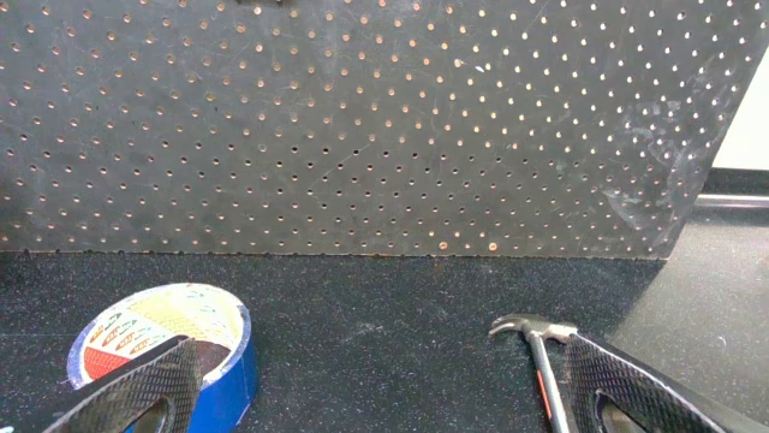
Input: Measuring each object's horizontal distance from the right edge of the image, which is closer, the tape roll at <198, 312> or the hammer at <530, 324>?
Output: the hammer
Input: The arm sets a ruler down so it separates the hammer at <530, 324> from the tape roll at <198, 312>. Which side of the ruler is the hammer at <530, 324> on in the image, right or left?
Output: right
